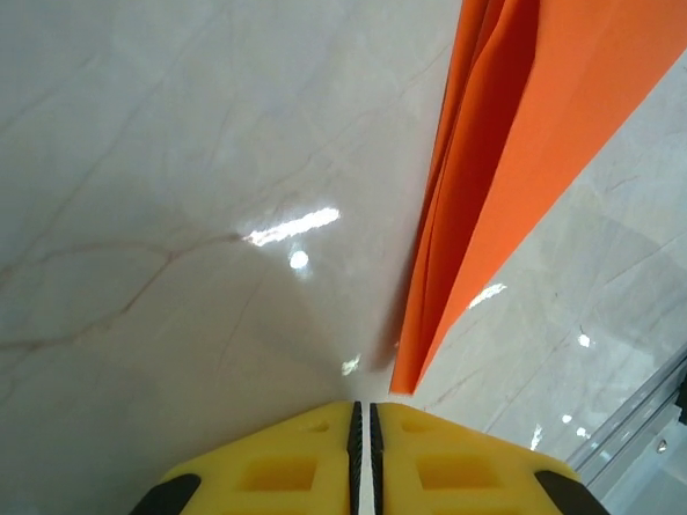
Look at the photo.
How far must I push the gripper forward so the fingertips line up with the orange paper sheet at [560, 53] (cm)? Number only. 3.7
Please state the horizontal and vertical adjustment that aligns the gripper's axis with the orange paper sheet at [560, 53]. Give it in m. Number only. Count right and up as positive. (0.042, 0.068)
